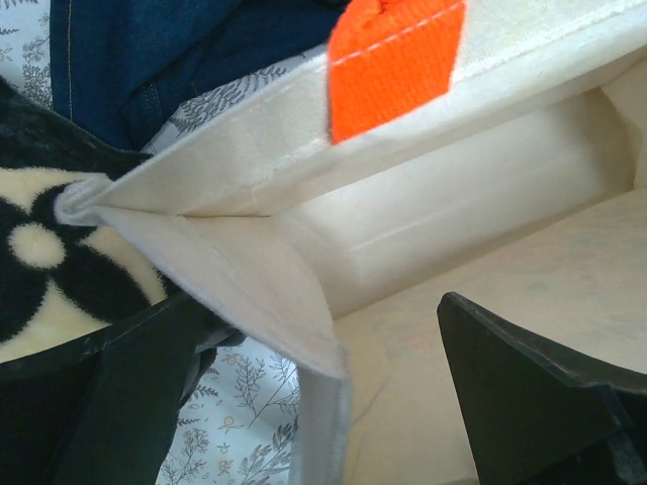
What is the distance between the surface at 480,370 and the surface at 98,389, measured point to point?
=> roughly 0.095m
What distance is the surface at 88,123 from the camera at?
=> It's about 0.309m away.
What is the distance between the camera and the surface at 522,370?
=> The surface at 522,370 sits about 0.086m away.
